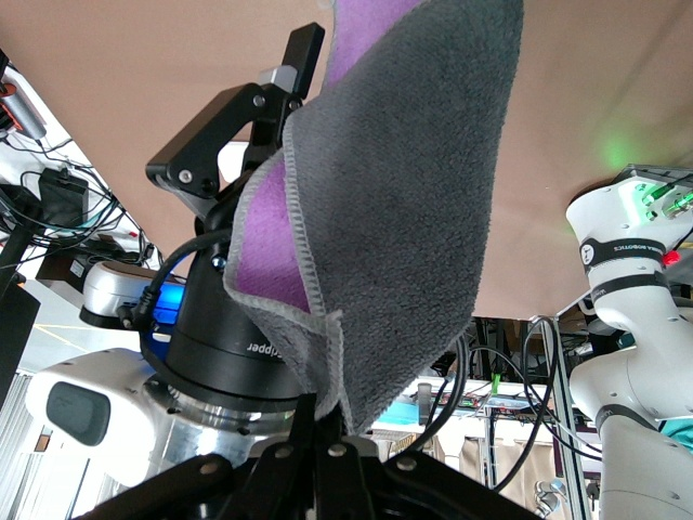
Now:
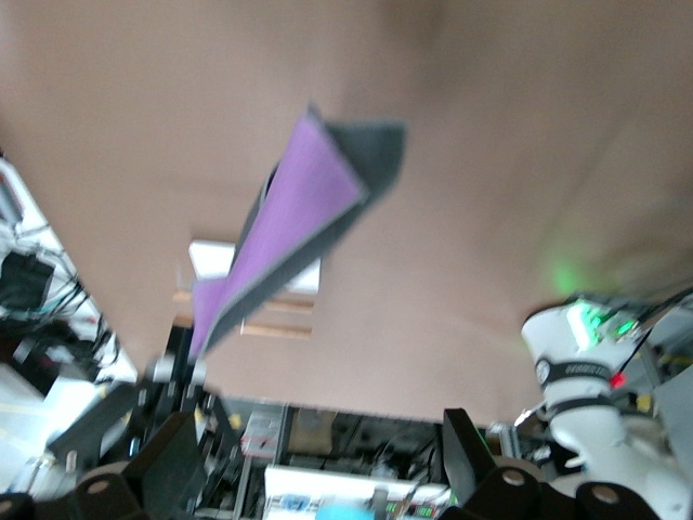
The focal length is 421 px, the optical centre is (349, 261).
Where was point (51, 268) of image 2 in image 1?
[85, 181]
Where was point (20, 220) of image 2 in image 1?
[44, 134]
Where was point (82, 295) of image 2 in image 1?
[120, 208]
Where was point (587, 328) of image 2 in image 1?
[639, 205]
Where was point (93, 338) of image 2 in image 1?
[138, 250]
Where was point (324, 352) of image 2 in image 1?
hidden
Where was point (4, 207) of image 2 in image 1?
[25, 120]
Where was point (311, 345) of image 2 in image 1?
hidden
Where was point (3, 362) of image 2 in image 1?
[61, 280]
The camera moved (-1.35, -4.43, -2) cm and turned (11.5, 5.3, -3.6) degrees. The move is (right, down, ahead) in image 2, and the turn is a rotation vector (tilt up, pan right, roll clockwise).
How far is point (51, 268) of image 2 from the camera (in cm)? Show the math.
Same point in image 1: (85, 181)
Lens distortion: small
Without the rotation = (85, 181) rotated by (-11.5, -5.3, 3.6) degrees = (37, 246)
Shift in y = 246 - 268 = -22 px
Pixels from centre = 246 - 261 = -15 px
Depth = (focal length * move down - pixels from centre * move ahead) / shift = (421 * (-4.43) - (-15) * (-2)) / (-22) = (-1865.03 - 30) / (-22) = -1895.03 / (-22) = 86.1 cm
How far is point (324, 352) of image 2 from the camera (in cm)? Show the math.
Same point in image 1: hidden, so can't triangulate
Depth ≈ 102.1 cm
